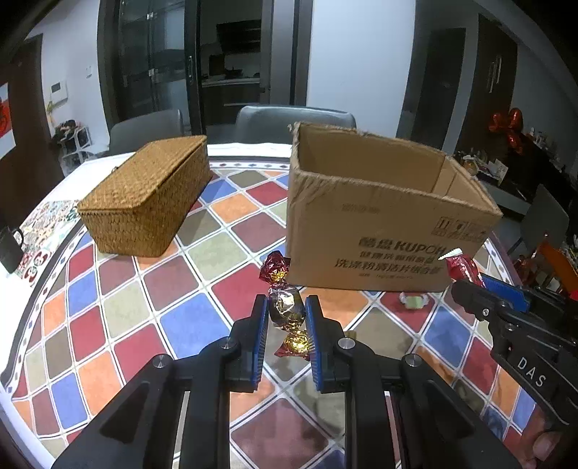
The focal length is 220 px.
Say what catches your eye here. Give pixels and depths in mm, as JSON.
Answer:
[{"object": "red packet", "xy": [461, 265], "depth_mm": 124}, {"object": "open cardboard box", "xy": [383, 231], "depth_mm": 183}, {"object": "lidded wicker basket", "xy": [145, 202], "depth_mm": 231}, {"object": "chequered tablecloth", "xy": [116, 310], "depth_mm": 217}, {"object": "foil-wrapped candy", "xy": [285, 307], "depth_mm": 109}, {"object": "green candy", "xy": [414, 301], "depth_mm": 239}]

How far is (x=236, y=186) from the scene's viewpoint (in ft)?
1.38

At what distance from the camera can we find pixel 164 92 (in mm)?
2124

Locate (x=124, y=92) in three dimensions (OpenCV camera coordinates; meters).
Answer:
(-1.262, -1.197, 1.066)

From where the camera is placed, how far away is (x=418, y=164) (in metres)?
0.27

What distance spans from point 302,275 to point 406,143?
22.8cm

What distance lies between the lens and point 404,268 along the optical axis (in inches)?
8.63

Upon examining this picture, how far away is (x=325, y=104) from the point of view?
1.09m

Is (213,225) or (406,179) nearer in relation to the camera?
(406,179)

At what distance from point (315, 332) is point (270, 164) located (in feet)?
1.54

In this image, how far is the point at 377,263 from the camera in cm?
21.6

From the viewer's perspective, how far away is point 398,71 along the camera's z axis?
2.828 feet

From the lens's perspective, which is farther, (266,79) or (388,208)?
(266,79)

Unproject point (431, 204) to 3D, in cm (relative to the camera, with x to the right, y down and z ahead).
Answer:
(12.1, -3.4, 15.5)

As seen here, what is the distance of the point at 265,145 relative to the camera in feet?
1.93

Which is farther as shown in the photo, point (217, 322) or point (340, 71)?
point (340, 71)

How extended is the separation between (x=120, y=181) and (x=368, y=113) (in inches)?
51.72

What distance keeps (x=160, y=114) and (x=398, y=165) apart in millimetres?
813
